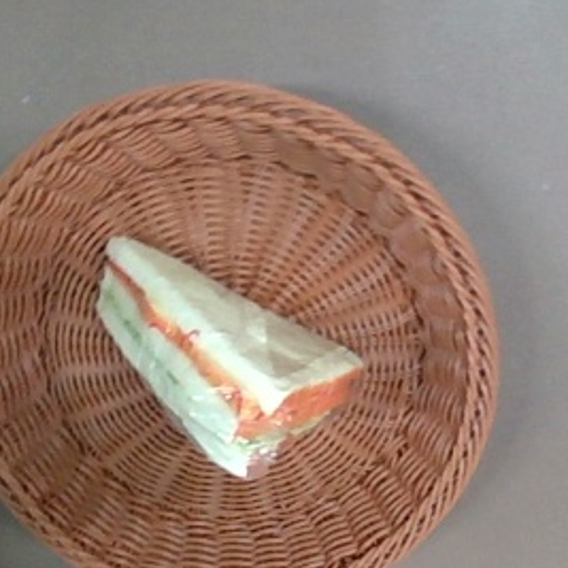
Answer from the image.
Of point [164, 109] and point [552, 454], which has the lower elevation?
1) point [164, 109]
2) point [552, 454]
2) point [552, 454]
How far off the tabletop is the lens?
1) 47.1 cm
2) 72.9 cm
1) 47.1 cm
